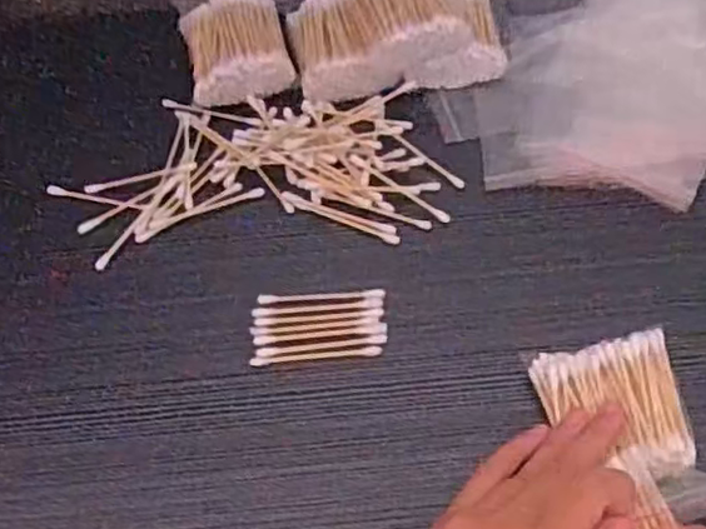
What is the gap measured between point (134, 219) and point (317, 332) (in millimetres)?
132

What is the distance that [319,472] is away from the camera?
1.282 ft

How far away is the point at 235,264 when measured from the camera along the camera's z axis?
453 millimetres

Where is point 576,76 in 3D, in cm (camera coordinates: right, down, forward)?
(14.1, -11.7, 49.3)

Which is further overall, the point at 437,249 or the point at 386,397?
the point at 437,249

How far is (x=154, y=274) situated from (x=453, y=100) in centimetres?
21.7

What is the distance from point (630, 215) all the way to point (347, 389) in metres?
0.192

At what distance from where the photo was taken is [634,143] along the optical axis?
1.490 ft

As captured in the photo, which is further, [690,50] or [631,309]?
[690,50]

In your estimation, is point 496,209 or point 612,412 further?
point 496,209

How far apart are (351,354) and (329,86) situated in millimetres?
185

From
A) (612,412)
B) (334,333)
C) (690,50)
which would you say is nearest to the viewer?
(612,412)

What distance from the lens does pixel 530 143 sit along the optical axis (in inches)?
18.60

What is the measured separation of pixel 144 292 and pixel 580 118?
0.278 meters

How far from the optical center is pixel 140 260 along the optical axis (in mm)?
453

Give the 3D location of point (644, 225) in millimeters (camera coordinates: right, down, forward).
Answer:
(167, -22, 443)

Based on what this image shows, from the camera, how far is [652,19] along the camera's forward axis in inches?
19.74

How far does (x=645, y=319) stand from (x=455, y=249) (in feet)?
0.368

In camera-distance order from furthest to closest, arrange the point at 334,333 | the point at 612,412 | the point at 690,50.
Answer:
the point at 690,50
the point at 334,333
the point at 612,412

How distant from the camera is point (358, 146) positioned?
1.551ft

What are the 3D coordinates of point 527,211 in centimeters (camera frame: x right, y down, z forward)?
(10.2, -3.0, 45.4)

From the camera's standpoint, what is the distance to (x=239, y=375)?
41.8 cm

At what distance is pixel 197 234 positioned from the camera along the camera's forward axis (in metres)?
0.461
